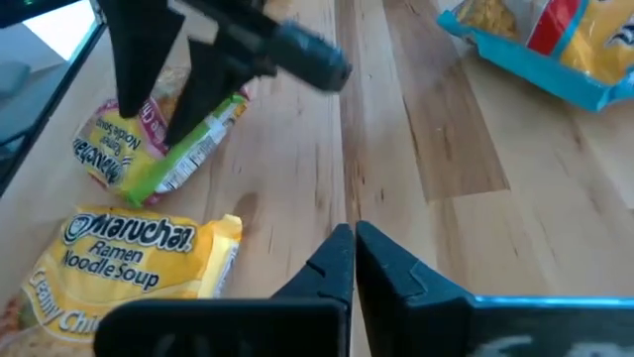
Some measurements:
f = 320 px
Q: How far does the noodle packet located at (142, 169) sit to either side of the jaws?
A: Left 128 millimetres
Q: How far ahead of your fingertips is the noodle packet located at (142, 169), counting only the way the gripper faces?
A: 100 millimetres
